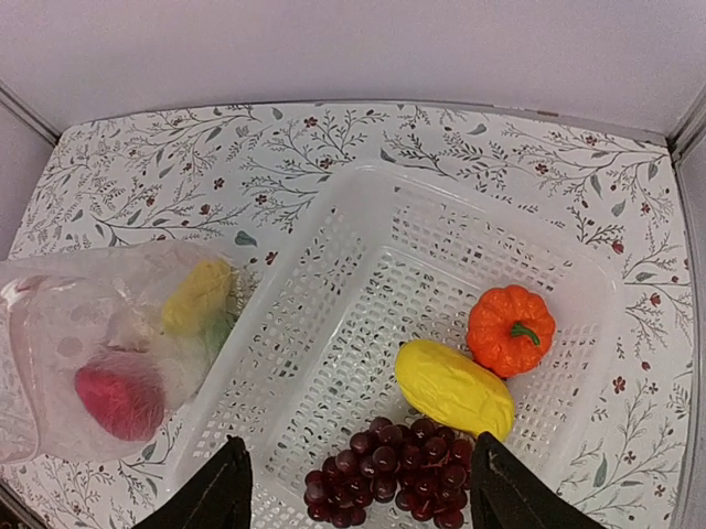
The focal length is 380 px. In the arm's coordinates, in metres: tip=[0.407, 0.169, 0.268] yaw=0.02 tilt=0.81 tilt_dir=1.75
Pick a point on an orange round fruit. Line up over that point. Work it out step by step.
Orange round fruit: pixel (510, 331)
Spot straight below the gripper: (406, 412)
Gap right in the picture ≈ 0.093 m
Gap up in the picture ≈ 0.061 m
Picture right, in the arm's axes = (cos(yaw), sin(yaw)) = (cos(0.02), sin(0.02)) = (1.000, 0.020)
Picture up, in the arm's axes = (-sin(yaw), cos(yaw)) = (-0.020, 1.000)
Move = gap right × picture right + gap up × picture up = 0.093 × (1.000, 0.020) + 0.061 × (-0.020, 1.000) = (0.092, 0.063) m
New position = tip + move = (0.407, 0.169) + (0.092, 0.063) = (0.499, 0.232) m
Length of the move = √(0.092² + 0.063²) = 0.112 m
Lined up already (within 0.02 m)? 0.112 ≥ 0.02, so no
